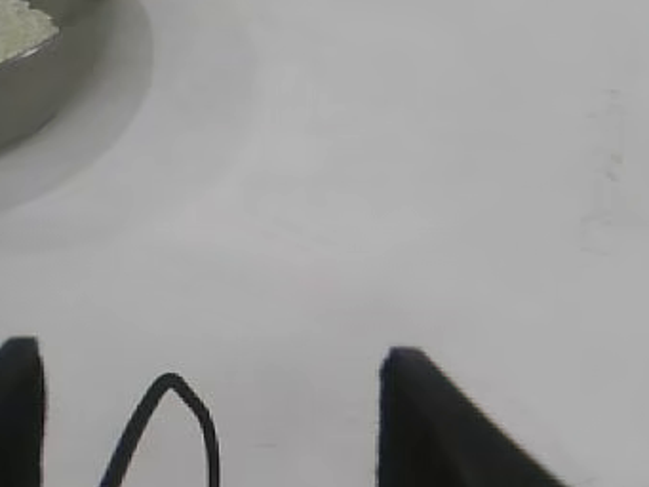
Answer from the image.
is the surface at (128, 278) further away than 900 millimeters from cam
no
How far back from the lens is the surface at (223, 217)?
around 400 millimeters
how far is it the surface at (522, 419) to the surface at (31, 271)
around 190 millimeters
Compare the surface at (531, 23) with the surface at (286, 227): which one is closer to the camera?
the surface at (286, 227)
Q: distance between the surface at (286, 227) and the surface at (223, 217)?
around 26 millimeters
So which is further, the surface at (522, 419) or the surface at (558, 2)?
the surface at (558, 2)
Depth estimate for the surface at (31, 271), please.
around 375 millimeters
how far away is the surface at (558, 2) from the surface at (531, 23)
around 24 millimeters
